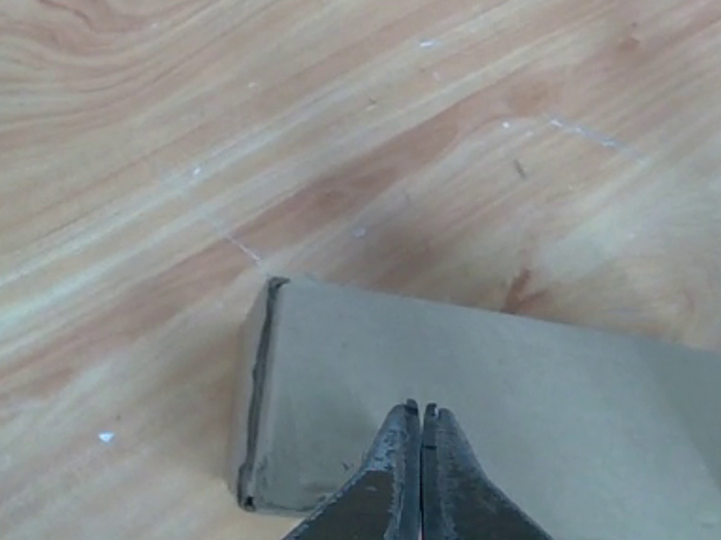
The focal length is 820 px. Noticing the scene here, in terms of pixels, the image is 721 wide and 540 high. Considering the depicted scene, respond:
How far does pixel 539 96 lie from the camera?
0.993 ft

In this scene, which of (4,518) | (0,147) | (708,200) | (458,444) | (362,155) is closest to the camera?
(458,444)

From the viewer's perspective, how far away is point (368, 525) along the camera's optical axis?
0.291ft

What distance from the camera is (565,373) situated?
7.26 inches

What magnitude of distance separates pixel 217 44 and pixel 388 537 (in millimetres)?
228

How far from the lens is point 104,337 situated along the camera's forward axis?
10.15 inches

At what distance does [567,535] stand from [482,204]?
14.4cm

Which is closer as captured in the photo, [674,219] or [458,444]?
[458,444]

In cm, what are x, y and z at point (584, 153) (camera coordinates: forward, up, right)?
(30.2, 4.3, 8.4)

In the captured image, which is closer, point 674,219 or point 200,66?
point 200,66

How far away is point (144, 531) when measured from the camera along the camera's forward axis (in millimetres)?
249

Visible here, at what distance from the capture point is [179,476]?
25.4 centimetres

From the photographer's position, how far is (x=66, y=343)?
256 millimetres

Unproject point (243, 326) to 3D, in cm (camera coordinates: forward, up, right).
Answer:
(26.6, -1.9, -3.7)

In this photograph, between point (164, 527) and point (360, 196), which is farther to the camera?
point (360, 196)

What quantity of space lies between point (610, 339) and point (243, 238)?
130 millimetres

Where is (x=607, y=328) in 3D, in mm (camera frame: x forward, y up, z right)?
(290, -21, 90)

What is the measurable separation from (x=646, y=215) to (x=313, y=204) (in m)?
0.126

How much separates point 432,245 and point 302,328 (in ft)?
0.387

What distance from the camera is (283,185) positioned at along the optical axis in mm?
278

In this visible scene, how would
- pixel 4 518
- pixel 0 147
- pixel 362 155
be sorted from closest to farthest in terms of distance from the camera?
pixel 4 518
pixel 0 147
pixel 362 155

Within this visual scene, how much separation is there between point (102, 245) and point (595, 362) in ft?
0.518

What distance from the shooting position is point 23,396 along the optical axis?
250 mm
